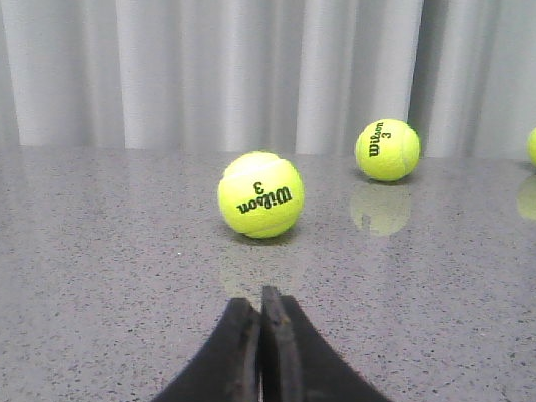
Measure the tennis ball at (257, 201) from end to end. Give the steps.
Real size ≈ 6.5 cm
Edge pixels: (241, 233), (279, 158)
Apparent size = √((279 − 241)² + (233 − 158)²) = 84 px
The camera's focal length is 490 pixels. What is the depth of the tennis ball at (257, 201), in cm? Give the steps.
Depth = focal length × real size ÷ apparent size = 490 × 6.5 ÷ 84 = 37.9 cm
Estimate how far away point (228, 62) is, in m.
0.621
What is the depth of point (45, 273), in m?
0.338
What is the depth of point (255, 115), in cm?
65.9
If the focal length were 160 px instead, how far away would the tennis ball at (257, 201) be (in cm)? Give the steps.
Depth = focal length × real size ÷ apparent size = 160 × 6.5 ÷ 84 = 12.4 cm
